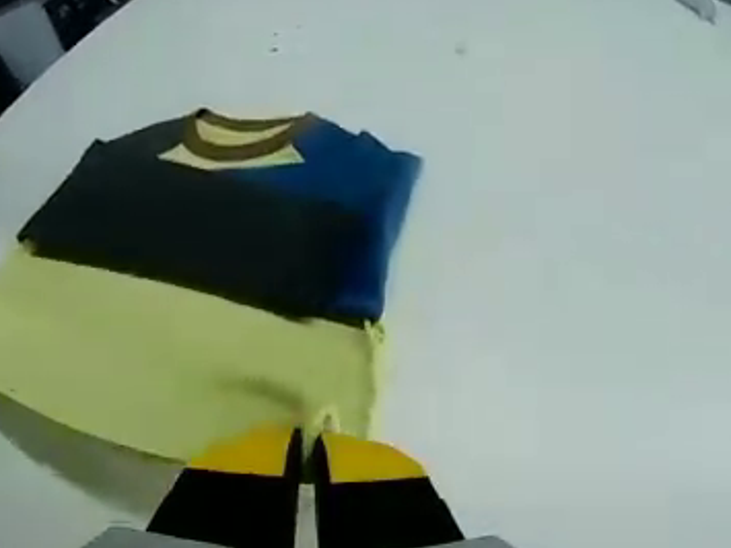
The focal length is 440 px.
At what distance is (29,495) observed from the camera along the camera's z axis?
20.0cm

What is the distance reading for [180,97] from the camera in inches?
17.26

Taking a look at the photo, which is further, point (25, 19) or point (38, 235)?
point (25, 19)

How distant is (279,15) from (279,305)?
485mm

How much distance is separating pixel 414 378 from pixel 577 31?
52.4cm

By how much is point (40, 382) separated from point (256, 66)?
16.19 inches

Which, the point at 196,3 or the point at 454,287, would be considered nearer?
the point at 454,287

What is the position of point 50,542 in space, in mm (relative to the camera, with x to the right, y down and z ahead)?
(-188, 182, 183)

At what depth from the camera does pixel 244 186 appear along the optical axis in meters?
0.34

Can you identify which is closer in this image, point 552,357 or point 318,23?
point 552,357

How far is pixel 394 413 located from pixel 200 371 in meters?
0.12

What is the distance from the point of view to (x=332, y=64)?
44.7 cm

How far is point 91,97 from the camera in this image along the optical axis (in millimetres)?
472

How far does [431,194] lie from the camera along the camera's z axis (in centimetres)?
32.9

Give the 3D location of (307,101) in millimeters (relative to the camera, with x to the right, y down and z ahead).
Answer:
(-55, -172, 408)

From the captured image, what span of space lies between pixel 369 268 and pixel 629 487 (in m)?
0.22

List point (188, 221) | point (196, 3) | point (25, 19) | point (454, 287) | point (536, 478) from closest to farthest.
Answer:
point (536, 478)
point (454, 287)
point (188, 221)
point (196, 3)
point (25, 19)

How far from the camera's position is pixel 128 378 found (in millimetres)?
234

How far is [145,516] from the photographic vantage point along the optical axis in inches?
7.96

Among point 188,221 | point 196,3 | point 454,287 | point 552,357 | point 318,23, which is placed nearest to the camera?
point 552,357

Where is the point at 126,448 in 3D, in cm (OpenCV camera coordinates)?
(-14.3, 11.4, 22.6)

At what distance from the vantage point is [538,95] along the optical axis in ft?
1.30

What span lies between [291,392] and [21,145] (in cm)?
51.5
